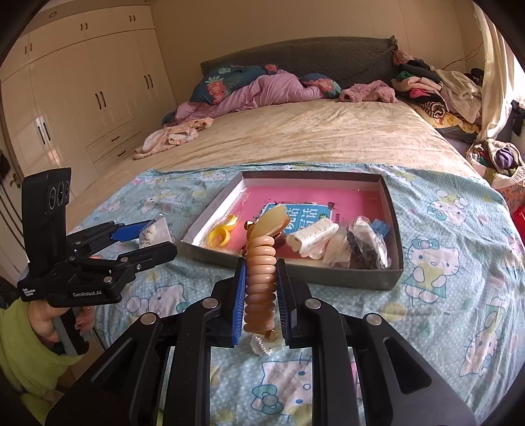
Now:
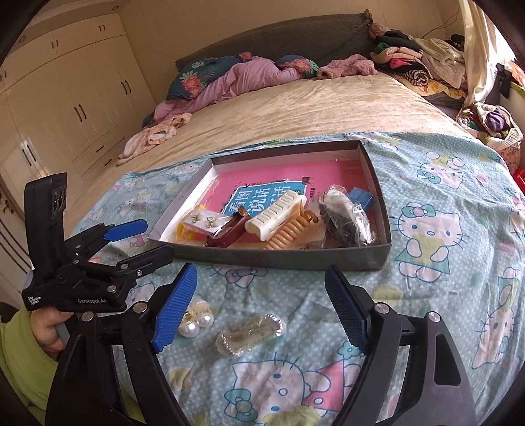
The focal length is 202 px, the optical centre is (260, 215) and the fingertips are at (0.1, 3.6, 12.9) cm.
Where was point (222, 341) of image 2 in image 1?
[257, 342]
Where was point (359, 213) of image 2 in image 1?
[380, 242]
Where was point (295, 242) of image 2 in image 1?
[323, 260]
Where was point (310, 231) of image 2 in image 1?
[337, 252]
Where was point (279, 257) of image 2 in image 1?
[309, 272]
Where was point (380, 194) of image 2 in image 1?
[396, 227]
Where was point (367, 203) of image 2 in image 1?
[386, 233]
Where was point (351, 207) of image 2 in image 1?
[374, 236]
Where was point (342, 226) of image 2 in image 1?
[366, 252]
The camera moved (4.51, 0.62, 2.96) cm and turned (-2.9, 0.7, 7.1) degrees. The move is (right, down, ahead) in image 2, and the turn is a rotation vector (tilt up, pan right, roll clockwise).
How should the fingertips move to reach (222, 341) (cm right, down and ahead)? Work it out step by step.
Same point in image 1: (257, 342)
Lens distortion: too large to triangulate
Depth: about 15.6 cm
Right of the camera: about -3.5 cm
Down from the camera: about 11.6 cm
Offset = (right, down, depth) - fingertips = (-3.5, 11.6, 15.6) - (0.1, 3.6, 12.9) = (-3.6, 8.0, 2.7) cm
Between the fingers? no
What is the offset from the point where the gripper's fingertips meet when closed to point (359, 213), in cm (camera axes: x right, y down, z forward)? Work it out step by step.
Same point in image 1: (380, 242)
Lens distortion: too large to triangulate
Depth: about 17.5 cm
Right of the camera: about 9.4 cm
Down from the camera: about -0.1 cm
Offset = (right, down, depth) - fingertips = (9.4, -0.1, 17.5) - (0.1, 3.6, 12.9) = (9.3, -3.7, 4.6) cm
Between the fingers? no
